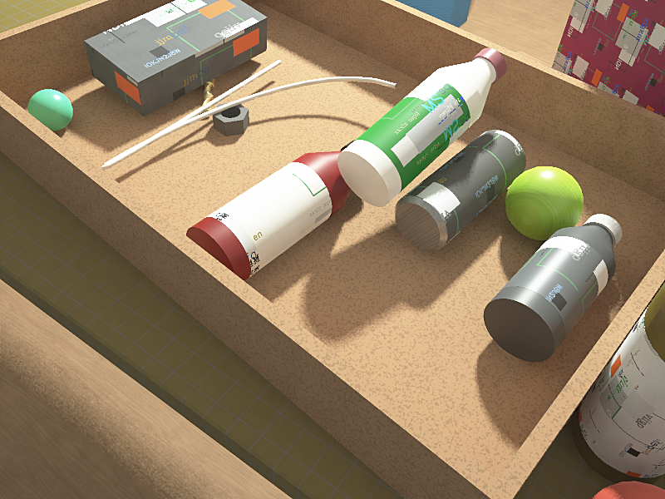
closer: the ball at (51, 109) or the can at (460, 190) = can
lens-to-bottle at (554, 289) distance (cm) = 43
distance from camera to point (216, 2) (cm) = 69
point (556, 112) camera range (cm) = 61
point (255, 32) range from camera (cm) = 68
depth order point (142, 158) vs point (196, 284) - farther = point (142, 158)
